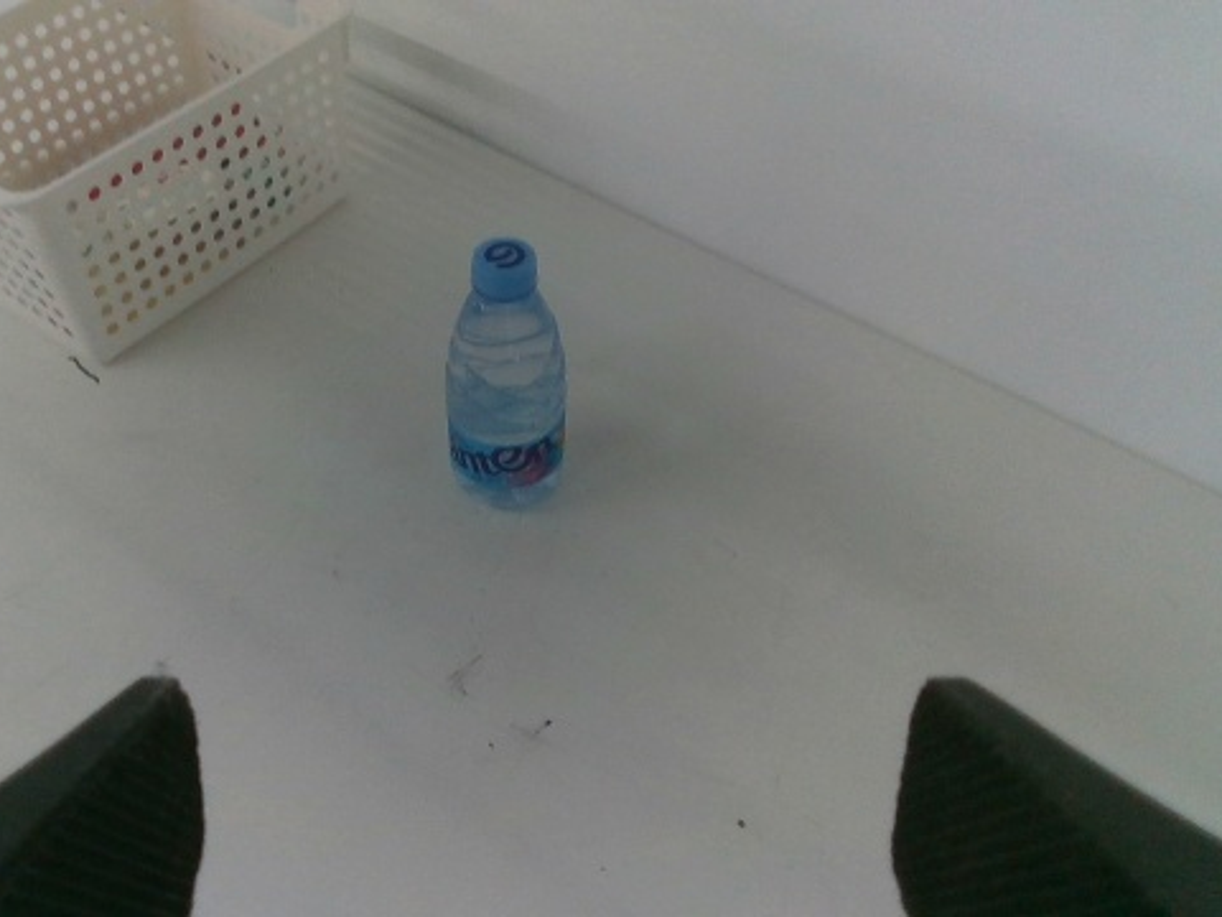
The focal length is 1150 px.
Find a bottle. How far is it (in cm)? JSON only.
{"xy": [507, 365], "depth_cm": 57.9}
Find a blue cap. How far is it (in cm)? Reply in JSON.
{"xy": [502, 258], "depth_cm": 55.2}
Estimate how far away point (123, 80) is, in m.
0.819
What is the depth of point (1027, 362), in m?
0.704
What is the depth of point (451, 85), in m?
0.906
